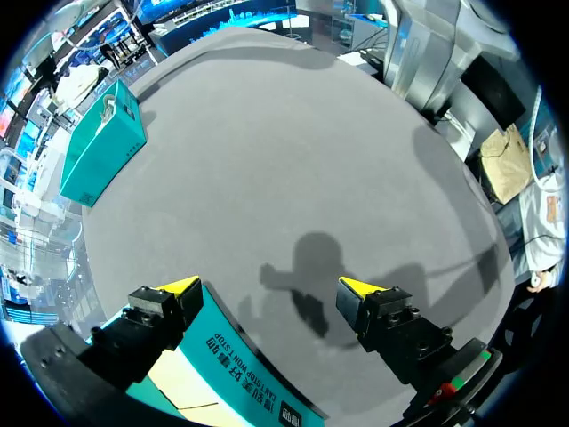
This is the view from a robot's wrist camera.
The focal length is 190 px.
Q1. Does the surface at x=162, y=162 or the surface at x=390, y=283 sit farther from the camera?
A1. The more distant is the surface at x=162, y=162.

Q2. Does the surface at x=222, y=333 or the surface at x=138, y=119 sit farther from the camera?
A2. The more distant is the surface at x=138, y=119.

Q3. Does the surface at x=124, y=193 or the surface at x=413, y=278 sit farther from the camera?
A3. The more distant is the surface at x=124, y=193.

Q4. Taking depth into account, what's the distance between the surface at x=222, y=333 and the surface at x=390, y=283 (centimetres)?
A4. Close to 26.9 centimetres.

